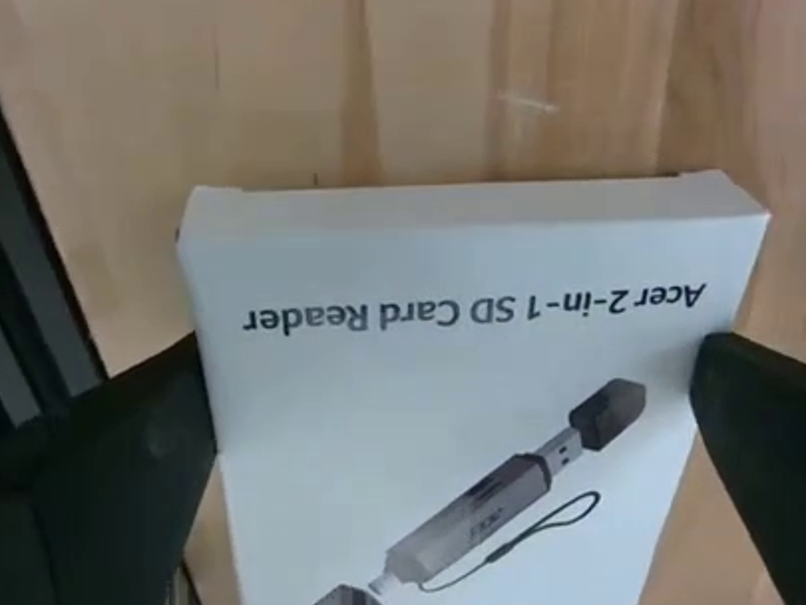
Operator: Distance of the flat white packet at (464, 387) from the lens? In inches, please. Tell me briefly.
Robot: Approximately 4 inches.
